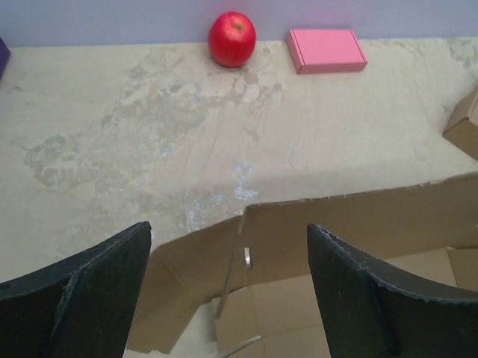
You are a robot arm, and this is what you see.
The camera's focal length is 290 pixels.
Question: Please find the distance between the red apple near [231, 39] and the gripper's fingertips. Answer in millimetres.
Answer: Around 371 mm to the red apple near [231, 39].

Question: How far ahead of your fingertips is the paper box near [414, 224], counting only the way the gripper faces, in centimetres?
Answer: Something like 7 cm.

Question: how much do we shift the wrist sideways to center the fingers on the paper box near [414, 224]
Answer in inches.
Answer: Estimate: 7 in to the right.

